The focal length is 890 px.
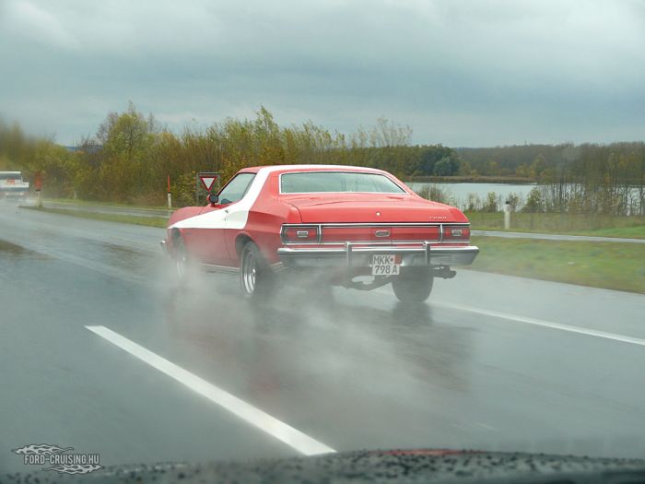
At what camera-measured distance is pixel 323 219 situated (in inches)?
359

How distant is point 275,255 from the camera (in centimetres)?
932

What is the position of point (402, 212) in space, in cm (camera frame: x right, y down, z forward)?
(84, -31, 941)

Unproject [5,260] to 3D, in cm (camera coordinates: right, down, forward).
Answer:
(-541, 31, 1516)

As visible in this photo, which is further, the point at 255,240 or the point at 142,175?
the point at 142,175

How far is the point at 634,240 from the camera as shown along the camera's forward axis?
20.9m

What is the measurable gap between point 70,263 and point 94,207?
33.6 m

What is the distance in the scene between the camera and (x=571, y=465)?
2146 millimetres

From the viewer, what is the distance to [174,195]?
166 feet

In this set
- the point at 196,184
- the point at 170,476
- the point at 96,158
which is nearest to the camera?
the point at 170,476

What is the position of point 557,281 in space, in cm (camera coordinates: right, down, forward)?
(346, 58, 1308)

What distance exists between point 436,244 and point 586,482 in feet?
24.8

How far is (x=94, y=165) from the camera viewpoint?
6731 cm

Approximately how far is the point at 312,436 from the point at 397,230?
196 inches

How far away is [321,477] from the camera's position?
2039 millimetres

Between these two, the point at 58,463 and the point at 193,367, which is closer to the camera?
the point at 58,463

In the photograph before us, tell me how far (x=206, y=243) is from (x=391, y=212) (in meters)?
3.07

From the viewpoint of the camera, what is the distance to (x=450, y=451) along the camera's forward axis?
98.2 inches

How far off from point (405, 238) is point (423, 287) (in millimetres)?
1179

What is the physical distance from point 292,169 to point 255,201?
2.28 ft

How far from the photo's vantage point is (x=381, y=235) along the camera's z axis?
9.22 metres

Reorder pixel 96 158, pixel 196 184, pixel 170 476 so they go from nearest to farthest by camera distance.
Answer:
1. pixel 170 476
2. pixel 196 184
3. pixel 96 158

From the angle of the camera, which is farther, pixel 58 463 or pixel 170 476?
pixel 58 463
